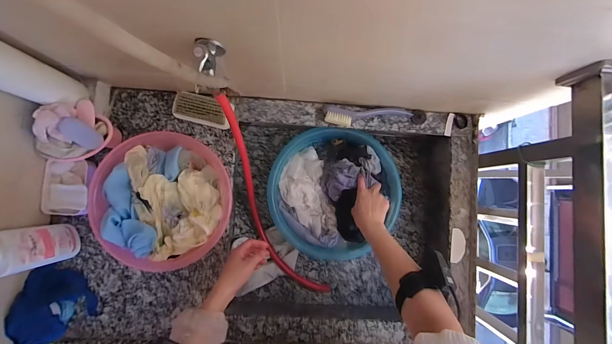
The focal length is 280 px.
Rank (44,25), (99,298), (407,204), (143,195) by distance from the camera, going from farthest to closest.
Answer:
1. (407,204)
2. (99,298)
3. (143,195)
4. (44,25)

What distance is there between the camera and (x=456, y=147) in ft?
2.369

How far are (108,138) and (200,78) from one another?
1.225 ft

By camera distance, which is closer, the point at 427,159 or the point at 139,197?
the point at 139,197

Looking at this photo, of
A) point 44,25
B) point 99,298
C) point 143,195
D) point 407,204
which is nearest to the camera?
point 44,25

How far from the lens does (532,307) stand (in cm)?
56.6

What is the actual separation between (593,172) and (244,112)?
0.681 meters

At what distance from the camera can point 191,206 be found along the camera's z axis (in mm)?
577

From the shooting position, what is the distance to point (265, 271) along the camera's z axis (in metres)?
0.807

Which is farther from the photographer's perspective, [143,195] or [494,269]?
[494,269]

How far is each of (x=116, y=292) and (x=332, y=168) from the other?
591 mm

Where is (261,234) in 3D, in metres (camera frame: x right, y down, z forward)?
(-0.131, 0.183, 0.820)

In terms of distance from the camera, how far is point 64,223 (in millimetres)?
638

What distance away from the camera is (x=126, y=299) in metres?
0.645

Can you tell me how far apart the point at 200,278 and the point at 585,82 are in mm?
836

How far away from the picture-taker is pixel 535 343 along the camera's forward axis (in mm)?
557

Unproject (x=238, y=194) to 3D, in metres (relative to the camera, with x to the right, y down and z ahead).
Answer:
(-0.204, 0.067, 0.843)

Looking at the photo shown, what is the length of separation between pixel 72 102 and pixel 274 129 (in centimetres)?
48.1

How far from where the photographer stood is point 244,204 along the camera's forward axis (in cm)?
84.1

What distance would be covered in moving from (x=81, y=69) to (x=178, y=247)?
1.339 feet

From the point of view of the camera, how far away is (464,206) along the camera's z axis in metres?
0.709

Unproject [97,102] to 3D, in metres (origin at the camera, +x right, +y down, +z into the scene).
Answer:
(-0.482, -0.160, 0.655)

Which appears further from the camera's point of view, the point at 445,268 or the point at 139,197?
the point at 139,197
